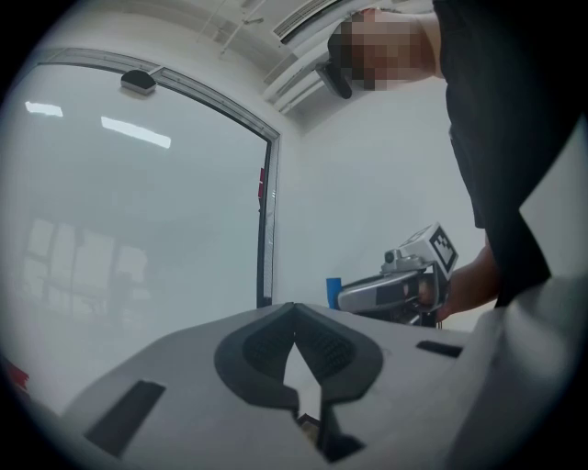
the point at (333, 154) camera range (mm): 1018
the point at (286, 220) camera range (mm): 893
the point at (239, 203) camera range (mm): 356
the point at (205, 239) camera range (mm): 276
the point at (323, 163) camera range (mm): 1062
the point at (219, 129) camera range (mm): 339
